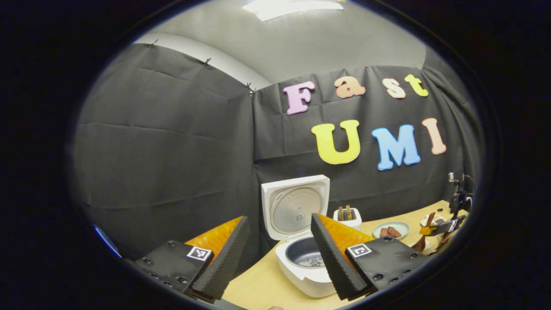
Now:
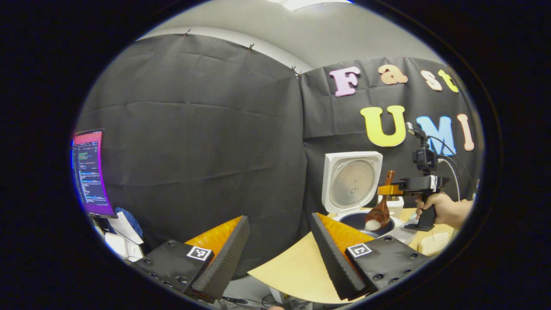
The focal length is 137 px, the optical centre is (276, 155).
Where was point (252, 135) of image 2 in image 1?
[197, 159]
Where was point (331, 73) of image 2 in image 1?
[285, 89]
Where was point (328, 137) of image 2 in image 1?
[278, 159]
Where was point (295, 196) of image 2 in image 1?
[249, 220]
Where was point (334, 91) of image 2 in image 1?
[286, 109]
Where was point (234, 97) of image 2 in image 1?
[180, 118]
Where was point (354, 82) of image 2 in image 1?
[308, 99]
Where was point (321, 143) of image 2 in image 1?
[272, 164]
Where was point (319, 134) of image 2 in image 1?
[269, 156]
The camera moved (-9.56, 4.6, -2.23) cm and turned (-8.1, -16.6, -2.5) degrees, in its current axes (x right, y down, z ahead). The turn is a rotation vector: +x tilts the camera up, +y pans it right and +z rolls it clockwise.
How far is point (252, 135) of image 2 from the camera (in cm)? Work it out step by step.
Same point in image 1: (197, 159)
Lens distortion: too large to triangulate
Depth ≈ 86.2 cm
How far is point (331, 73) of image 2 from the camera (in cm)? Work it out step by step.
Same point in image 1: (285, 89)
Lens distortion: too large to triangulate
Depth ≈ 103.4 cm
